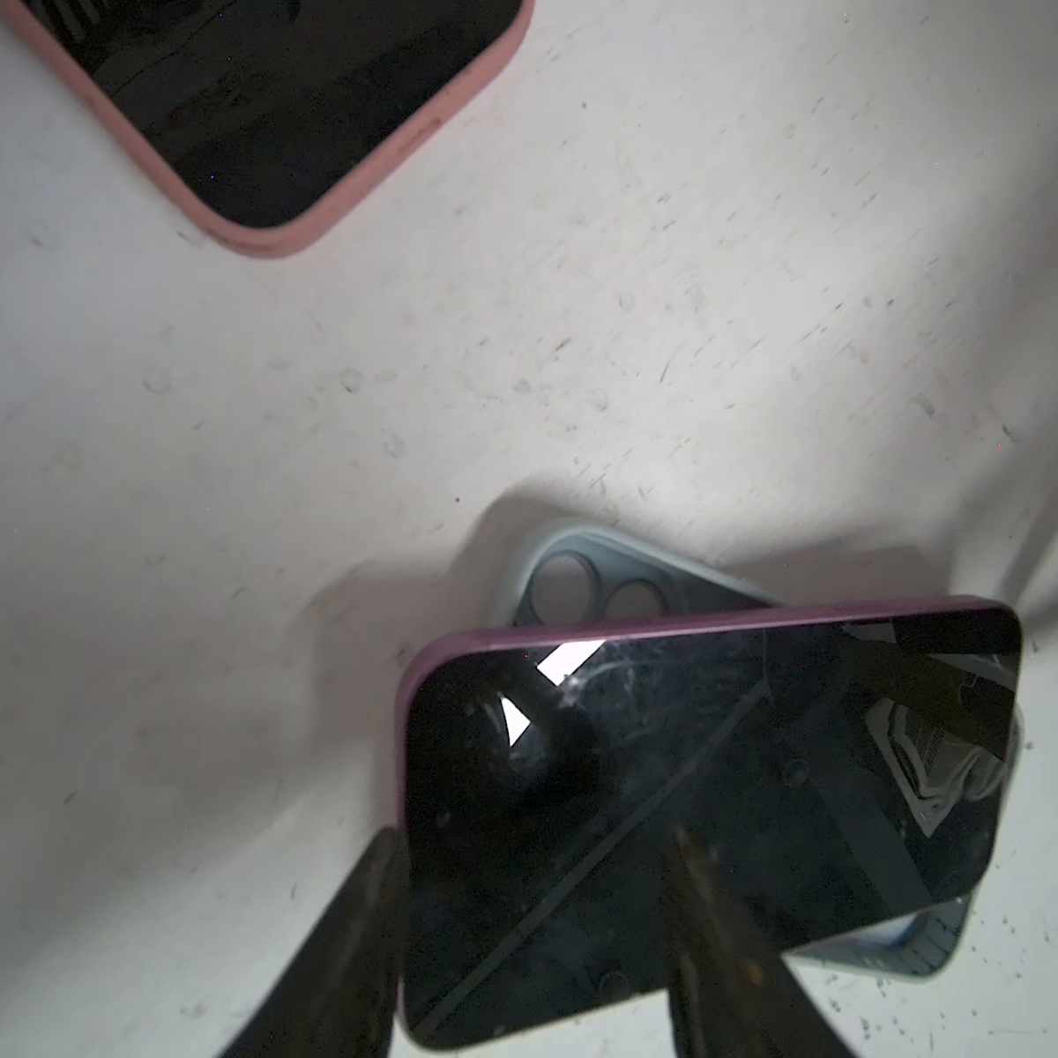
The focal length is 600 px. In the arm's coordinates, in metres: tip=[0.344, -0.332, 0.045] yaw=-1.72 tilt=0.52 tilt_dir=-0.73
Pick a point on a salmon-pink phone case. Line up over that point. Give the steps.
Salmon-pink phone case: pixel (268, 240)
Spot straight below the gripper: (504, 815)
Offset right in the image ~ -0.037 m
Offset up in the image ~ 0.092 m
Image right, in the arm's axes = (cos(yaw), sin(yaw)) = (cos(-1.72), sin(-1.72)) = (-0.149, -0.989)
Image up, in the arm's axes = (-sin(yaw), cos(yaw)) = (0.989, -0.149)
Move = offset right * image right + offset up * image up = -0.037 * (-0.149, -0.989) + 0.092 * (0.989, -0.149) = (0.097, 0.023) m
Target = tip + move = (0.344, -0.332) + (0.097, 0.023) = (0.441, -0.309) m
Distance to move = sqrt(0.097**2 + 0.023**2) = 0.100 m
Already lined up (within 0.02 m)? 0.100 >= 0.02, so no
